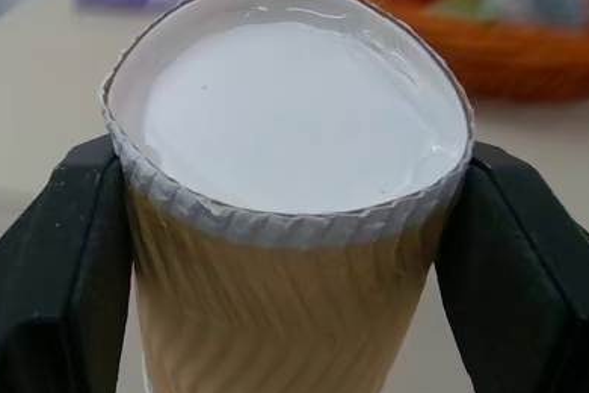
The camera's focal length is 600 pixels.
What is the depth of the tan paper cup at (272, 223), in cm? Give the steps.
Physical size ≈ 4.5 cm
Opposite edges: (137, 245), (455, 194)
Size in pixels = √((455 − 137)² + (245 − 194)²) = 322 px
Depth = focal length × physical size / size in pixels = 600 × 4.5 / 322 = 8.4 cm
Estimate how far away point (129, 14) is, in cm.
61.2
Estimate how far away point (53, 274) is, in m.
0.063
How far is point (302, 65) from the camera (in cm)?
10.0
